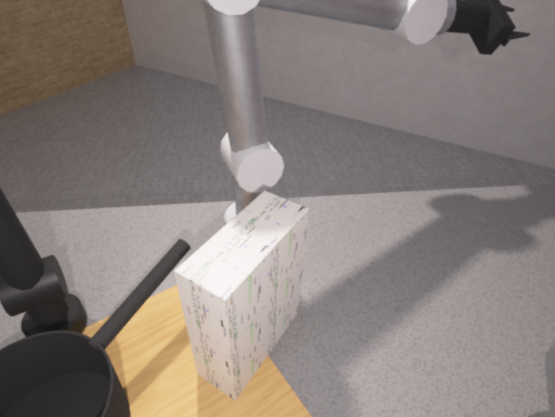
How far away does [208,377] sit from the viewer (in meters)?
0.48

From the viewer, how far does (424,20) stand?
2.011ft

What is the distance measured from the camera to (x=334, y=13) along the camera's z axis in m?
0.54

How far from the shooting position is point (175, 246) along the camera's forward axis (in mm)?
519

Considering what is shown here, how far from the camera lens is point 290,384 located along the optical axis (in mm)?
499

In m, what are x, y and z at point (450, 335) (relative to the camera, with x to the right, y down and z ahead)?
(0.263, 0.194, 0.564)

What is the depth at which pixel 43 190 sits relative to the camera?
229.9 centimetres

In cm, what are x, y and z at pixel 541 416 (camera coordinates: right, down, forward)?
(34.0, 26.8, 47.7)

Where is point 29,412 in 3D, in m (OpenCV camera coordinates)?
(-0.309, 0.255, 0.454)

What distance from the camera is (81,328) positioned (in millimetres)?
542

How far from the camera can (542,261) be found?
691 mm

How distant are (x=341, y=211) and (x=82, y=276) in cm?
50.9

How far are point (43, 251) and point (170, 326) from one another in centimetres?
30.9

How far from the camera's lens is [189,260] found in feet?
1.24

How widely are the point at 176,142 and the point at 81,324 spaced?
2414 millimetres
